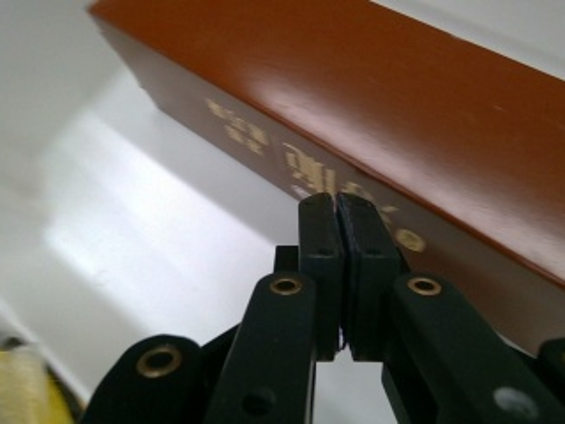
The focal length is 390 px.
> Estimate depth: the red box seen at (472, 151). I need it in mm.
about 93 mm
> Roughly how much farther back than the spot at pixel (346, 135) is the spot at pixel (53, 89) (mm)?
about 70 mm
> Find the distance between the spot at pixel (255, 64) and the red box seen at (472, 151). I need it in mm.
about 66 mm
